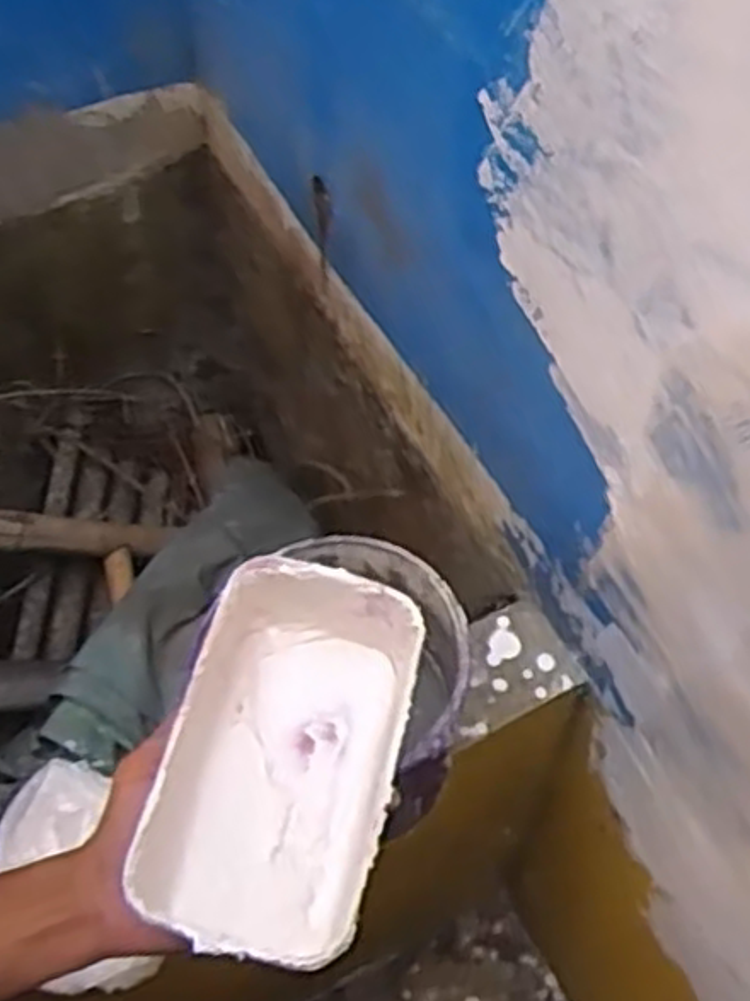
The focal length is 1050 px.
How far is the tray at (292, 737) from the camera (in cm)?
54.8
